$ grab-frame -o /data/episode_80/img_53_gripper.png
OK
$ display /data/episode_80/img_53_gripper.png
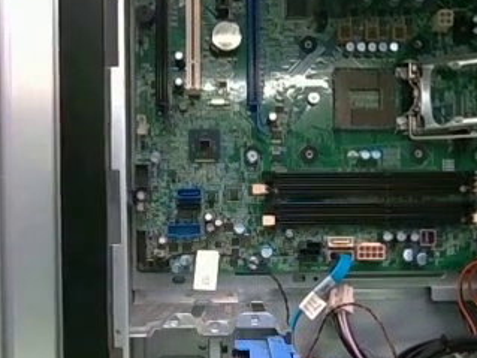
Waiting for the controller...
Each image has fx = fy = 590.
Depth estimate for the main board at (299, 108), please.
41.3 centimeters

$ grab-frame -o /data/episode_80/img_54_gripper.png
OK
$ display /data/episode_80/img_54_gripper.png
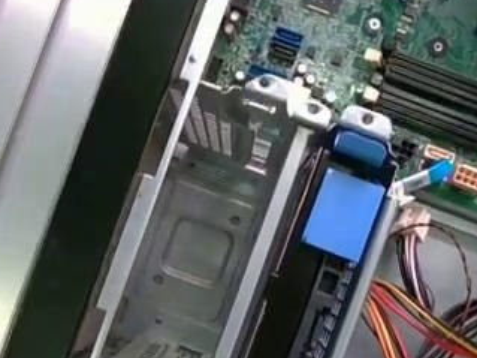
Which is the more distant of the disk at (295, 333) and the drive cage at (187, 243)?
The drive cage

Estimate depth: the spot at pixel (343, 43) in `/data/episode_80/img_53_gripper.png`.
41.7 centimeters

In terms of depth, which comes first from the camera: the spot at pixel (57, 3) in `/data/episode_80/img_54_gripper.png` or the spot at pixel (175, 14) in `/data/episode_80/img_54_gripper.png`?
The spot at pixel (175, 14) in `/data/episode_80/img_54_gripper.png`

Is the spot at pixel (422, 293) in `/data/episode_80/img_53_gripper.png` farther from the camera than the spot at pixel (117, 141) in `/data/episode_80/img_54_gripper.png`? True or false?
True

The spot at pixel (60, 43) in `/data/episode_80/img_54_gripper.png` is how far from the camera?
36.9 centimeters

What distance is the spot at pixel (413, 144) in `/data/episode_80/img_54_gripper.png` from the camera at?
33.4 centimeters

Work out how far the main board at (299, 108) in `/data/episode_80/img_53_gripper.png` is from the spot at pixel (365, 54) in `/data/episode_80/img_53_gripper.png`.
5.8 centimeters

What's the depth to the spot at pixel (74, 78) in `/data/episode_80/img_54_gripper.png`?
36.6 centimeters

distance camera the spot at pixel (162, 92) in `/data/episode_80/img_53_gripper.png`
41.0 centimeters

